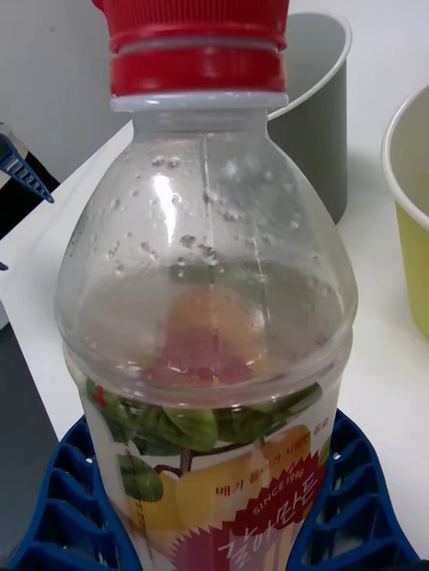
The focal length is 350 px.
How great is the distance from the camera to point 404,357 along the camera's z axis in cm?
37.7

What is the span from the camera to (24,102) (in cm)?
112.3

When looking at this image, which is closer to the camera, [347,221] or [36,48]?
[347,221]

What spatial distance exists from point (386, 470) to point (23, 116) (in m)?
1.35

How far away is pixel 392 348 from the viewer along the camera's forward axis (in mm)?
386

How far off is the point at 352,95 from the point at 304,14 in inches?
10.82

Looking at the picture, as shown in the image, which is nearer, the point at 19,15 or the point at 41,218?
the point at 41,218

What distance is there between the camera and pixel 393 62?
2.027 ft

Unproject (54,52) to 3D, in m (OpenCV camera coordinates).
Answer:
(-0.495, -0.751, 1.101)

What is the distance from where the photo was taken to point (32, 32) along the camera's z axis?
1.05 m

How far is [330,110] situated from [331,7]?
2.207 ft

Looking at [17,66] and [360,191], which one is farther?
[17,66]

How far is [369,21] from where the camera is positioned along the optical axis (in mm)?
707

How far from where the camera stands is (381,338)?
0.40 meters

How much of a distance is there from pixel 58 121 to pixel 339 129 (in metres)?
1.14

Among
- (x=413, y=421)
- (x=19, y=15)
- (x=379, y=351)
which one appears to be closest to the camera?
(x=413, y=421)

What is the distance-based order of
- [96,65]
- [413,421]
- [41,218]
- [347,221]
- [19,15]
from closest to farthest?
1. [413,421]
2. [347,221]
3. [41,218]
4. [19,15]
5. [96,65]

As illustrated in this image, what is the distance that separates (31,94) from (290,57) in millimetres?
1021

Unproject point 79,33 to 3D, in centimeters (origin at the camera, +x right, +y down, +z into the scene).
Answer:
(-41.9, -81.9, 111.2)

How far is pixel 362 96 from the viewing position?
615mm

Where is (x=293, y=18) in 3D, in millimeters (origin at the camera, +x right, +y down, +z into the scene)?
(97, -317, 407)

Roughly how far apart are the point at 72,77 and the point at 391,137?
1.25 meters

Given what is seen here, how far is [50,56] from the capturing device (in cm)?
110.1
